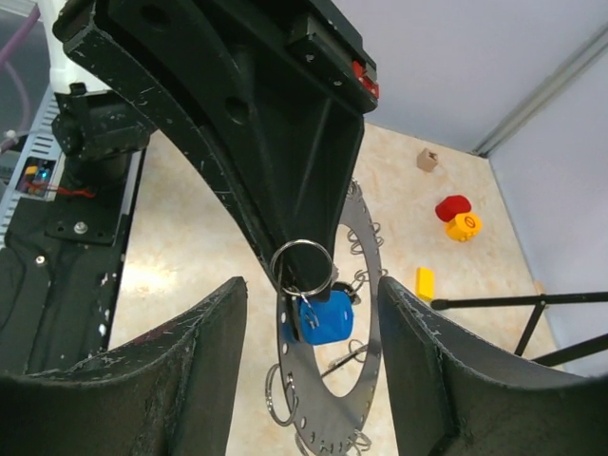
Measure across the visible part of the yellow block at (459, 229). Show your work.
True size ≈ 6.4 cm
Opposite edges: (450, 237), (477, 216)
Size in pixels = √((477 − 450)² + (237 − 216)²) = 34 px
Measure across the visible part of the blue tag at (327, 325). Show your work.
True size ≈ 1.8 cm
Opposite edges: (323, 301), (331, 342)
Size in pixels = √((331 − 323)² + (342 − 301)²) = 42 px
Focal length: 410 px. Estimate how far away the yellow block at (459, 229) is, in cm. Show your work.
Depth = focal length × true size / size in pixels = 410 × 6.4 / 34 = 77.2 cm
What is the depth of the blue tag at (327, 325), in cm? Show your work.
Depth = focal length × true size / size in pixels = 410 × 1.8 / 42 = 17.6 cm
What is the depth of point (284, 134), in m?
0.149
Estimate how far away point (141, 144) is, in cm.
43.2
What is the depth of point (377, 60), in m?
0.755
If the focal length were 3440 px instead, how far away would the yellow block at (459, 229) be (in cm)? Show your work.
Depth = focal length × true size / size in pixels = 3440 × 6.4 / 34 = 647.5 cm
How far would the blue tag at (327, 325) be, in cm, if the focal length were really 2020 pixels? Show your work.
Depth = focal length × true size / size in pixels = 2020 × 1.8 / 42 = 86.6 cm
